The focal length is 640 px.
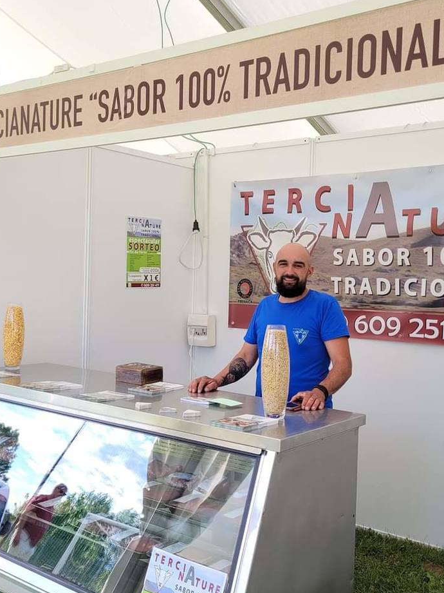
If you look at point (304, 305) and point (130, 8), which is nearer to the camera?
point (304, 305)

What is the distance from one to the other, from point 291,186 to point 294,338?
1.66 metres

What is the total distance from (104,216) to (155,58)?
2057 millimetres

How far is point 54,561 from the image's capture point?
230 centimetres

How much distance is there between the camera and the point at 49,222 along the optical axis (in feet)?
11.9

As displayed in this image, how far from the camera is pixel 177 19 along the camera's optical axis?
427cm

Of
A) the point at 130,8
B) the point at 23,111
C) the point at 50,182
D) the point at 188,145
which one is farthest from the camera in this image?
the point at 188,145

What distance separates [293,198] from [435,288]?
1.13m

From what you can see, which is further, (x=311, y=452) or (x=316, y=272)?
(x=316, y=272)

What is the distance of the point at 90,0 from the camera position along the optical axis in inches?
171

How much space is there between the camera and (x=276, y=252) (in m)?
4.39

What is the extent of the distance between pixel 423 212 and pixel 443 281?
42cm

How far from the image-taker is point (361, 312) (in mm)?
3968

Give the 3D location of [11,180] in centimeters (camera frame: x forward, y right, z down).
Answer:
(335, -109, -60)

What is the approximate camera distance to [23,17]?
4781 millimetres

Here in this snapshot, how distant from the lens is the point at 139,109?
207cm

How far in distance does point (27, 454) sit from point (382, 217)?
2430 mm

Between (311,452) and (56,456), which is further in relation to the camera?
(56,456)

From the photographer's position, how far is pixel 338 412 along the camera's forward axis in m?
2.32

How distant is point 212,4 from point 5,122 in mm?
2064

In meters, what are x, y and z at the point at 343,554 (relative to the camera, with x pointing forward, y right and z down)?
(2.26, 0.43, 0.92)

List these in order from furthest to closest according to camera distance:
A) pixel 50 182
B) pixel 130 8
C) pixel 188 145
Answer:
pixel 188 145, pixel 130 8, pixel 50 182

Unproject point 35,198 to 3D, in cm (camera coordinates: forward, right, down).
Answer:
(352, -102, -54)
